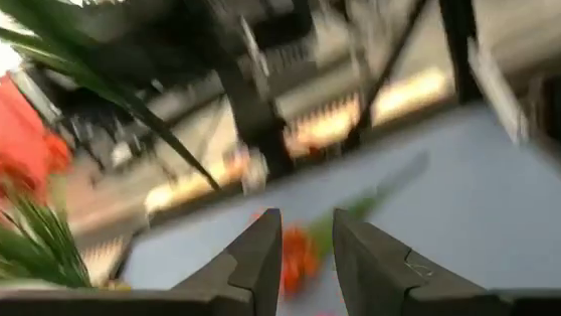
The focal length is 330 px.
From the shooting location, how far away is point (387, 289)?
0.213 feet

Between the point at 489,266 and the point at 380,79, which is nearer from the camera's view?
the point at 489,266

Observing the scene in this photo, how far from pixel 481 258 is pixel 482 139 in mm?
212

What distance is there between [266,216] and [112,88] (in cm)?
11.0

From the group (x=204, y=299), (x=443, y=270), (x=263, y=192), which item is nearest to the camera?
(x=204, y=299)

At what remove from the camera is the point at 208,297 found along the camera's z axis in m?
0.03

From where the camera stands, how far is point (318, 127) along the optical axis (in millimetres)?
713

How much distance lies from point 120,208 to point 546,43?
10.859ft

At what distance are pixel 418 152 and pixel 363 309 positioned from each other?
1.595 ft

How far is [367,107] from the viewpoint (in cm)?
58.9

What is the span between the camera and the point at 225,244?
56.1 cm

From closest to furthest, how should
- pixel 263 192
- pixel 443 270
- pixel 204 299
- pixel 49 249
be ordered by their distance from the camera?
pixel 204 299 < pixel 443 270 < pixel 49 249 < pixel 263 192

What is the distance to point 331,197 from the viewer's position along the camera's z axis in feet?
1.74

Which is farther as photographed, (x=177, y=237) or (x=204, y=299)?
(x=177, y=237)

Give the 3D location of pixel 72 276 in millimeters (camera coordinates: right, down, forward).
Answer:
(-249, 142, 382)

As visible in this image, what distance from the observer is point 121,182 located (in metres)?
3.65

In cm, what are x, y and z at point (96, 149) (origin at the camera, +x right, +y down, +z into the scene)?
(-235.8, -10.8, 411.8)

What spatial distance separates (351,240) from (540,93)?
0.62 metres

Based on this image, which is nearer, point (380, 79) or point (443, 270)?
point (443, 270)

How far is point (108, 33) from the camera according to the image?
0.15m

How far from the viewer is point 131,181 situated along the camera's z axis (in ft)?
11.55

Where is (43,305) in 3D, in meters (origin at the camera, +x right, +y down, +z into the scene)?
(-0.026, 0.016, 0.034)

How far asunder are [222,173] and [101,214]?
9.803 ft
